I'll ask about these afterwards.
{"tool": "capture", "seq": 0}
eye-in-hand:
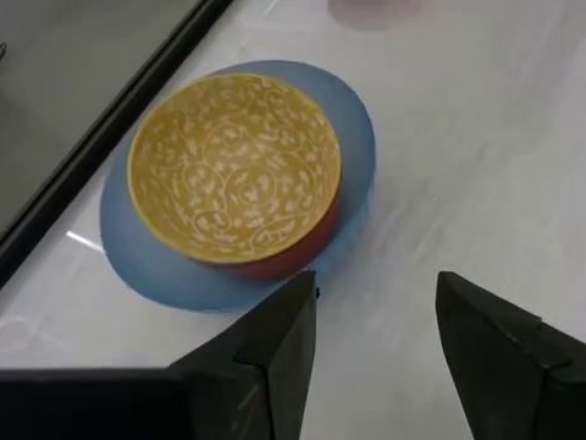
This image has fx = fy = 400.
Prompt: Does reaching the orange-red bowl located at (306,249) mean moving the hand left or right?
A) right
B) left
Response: B)

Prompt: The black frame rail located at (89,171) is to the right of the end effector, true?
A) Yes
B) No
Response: B)

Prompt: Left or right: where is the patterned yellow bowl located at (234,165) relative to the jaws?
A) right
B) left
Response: B)

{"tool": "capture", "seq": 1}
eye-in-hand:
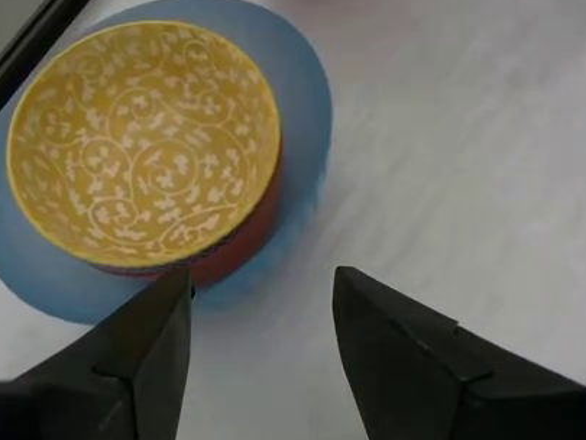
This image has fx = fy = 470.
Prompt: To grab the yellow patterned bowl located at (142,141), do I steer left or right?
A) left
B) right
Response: A)

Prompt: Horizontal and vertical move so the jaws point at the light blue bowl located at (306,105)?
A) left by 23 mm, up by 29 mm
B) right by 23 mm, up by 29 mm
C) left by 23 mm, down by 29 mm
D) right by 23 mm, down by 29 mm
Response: B)

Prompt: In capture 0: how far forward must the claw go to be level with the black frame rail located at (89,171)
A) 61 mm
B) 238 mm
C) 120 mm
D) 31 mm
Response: B)

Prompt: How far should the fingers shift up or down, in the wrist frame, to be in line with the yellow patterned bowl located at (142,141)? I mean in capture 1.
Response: Up by 12 mm

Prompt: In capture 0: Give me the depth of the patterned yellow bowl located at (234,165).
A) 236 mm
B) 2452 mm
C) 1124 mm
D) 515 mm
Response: A)

